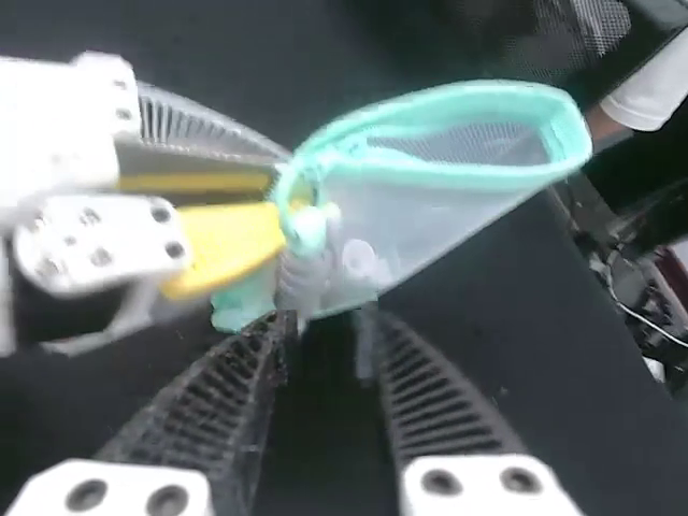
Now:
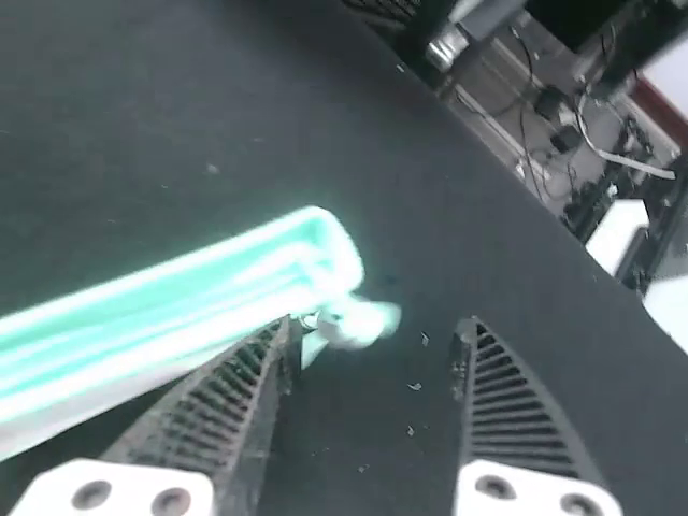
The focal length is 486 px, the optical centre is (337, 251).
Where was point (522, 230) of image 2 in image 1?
[599, 320]
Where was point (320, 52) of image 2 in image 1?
hidden
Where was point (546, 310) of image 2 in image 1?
[610, 398]
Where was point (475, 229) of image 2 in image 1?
[559, 306]
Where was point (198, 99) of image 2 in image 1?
hidden
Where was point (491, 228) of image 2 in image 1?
[573, 309]
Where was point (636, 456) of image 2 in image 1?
out of view
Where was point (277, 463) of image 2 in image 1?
[353, 459]
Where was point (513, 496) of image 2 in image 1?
on the gripper
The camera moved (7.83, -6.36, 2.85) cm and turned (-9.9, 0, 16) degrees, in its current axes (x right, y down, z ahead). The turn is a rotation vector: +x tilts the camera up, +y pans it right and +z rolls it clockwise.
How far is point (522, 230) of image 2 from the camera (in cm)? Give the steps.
Match in image 1: (599, 320)
Lens distortion: small
Corrected for the turn = (599, 320) rotated by (9.9, 0, -16) degrees = (597, 162)
Shift in x = 597 - 522 = 75 px
Pixels from centre = 597 - 337 = 260 px
Depth = (focal length × move right - pixels from centre × move ahead) / shift = (486 × 7.83 - 260 × 2.85) / 75 = (3805.38 - 741) / 75 = 3064.38 / 75 = 40.9 cm
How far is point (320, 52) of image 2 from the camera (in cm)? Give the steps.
Match in image 1: hidden, so can't triangulate
Estimated depth ≈ 42.1 cm
